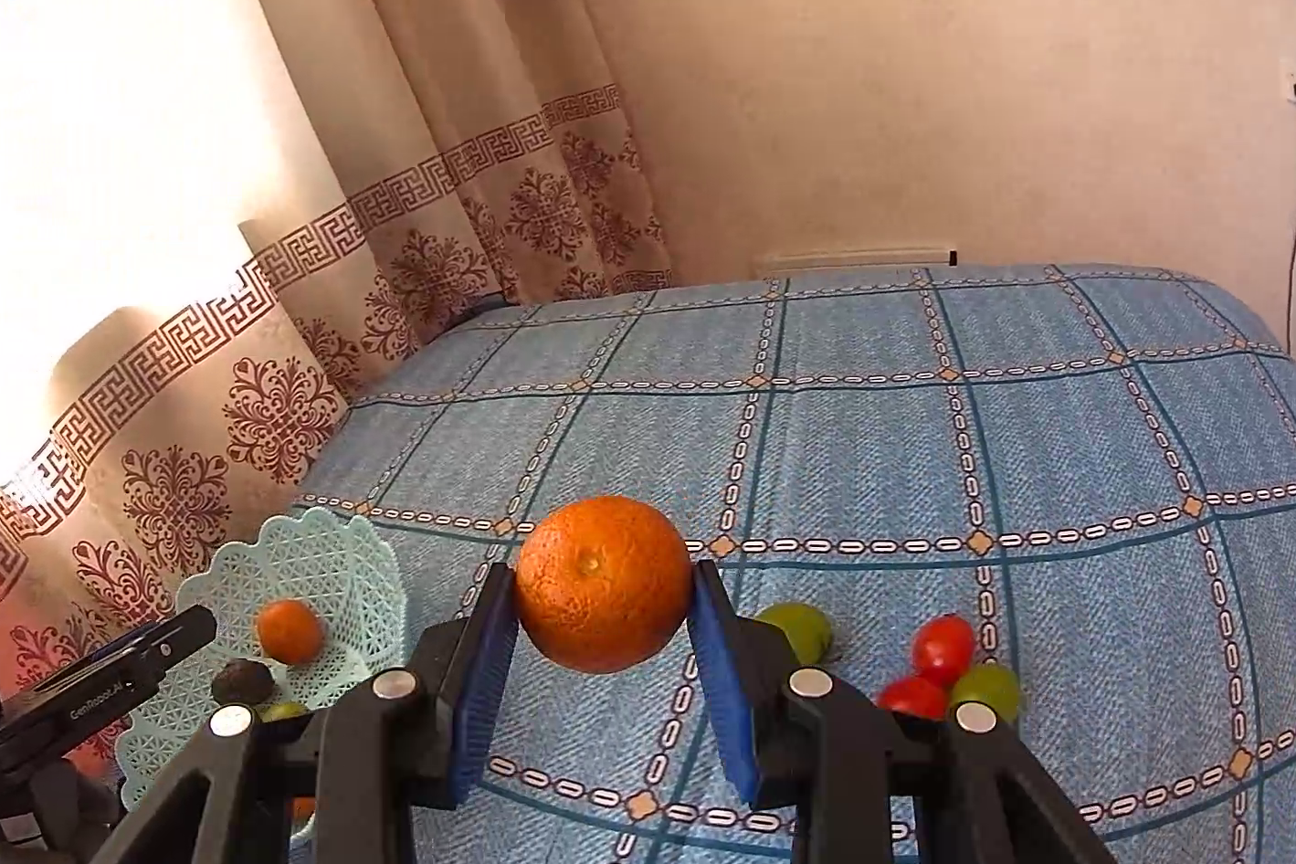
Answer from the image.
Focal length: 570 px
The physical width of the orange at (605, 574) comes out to 0.036 metres.
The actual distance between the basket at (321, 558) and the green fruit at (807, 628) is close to 0.264 metres.
